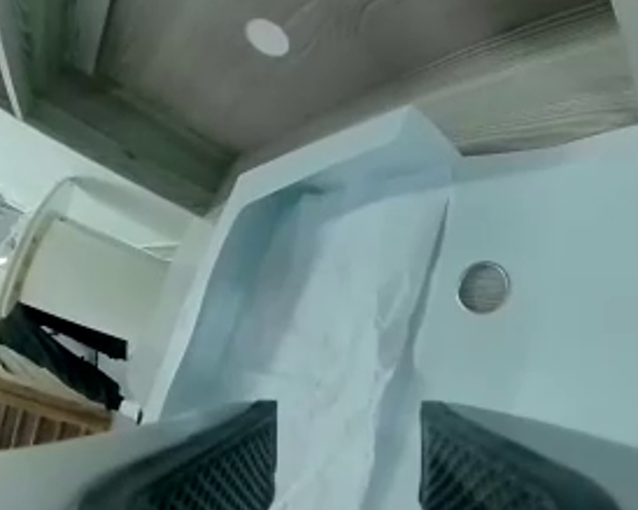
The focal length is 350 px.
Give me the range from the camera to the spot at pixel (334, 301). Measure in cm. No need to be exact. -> It's 25 cm away.
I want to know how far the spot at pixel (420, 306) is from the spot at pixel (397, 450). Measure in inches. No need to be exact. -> 3 in
